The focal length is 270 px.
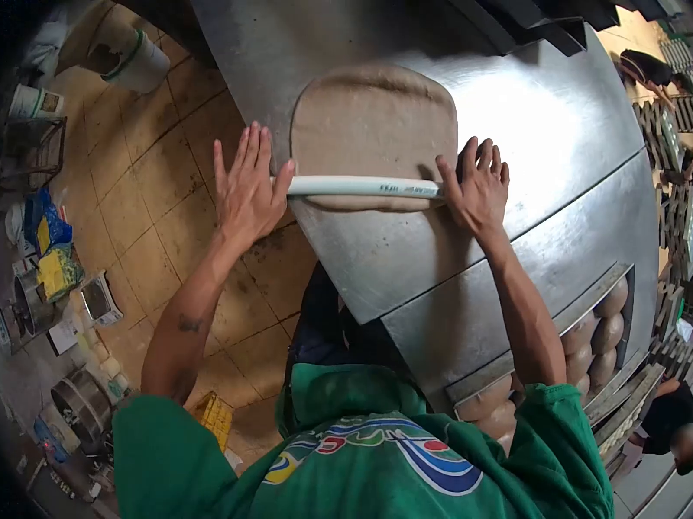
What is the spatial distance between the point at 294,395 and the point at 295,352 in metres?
0.15

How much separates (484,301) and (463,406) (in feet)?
0.72

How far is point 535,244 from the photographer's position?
404 mm

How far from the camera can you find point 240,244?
0.31 m

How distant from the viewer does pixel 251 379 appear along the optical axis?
134.5 cm

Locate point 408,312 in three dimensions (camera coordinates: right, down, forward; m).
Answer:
(0.099, 0.086, 0.417)

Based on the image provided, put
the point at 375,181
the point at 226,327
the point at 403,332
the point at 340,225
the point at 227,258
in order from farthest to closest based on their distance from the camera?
1. the point at 226,327
2. the point at 403,332
3. the point at 340,225
4. the point at 375,181
5. the point at 227,258

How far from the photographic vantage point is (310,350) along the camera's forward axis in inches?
23.13

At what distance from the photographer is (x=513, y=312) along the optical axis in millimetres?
294

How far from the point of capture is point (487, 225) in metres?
0.32

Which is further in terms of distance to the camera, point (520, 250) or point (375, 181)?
point (520, 250)

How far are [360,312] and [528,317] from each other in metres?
0.25

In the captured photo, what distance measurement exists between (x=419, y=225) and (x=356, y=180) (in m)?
0.12

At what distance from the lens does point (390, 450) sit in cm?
20.9

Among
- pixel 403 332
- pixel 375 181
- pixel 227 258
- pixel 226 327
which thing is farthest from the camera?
pixel 226 327

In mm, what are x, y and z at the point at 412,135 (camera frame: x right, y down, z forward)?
(93, -182, 351)

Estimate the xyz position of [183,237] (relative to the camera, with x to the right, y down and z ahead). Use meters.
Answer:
(-0.838, -0.118, 1.180)

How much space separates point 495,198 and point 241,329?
131.2 cm

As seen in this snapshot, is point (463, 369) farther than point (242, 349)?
No

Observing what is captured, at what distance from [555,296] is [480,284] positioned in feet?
0.67

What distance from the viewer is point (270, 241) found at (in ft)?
4.03

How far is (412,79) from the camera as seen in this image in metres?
0.31
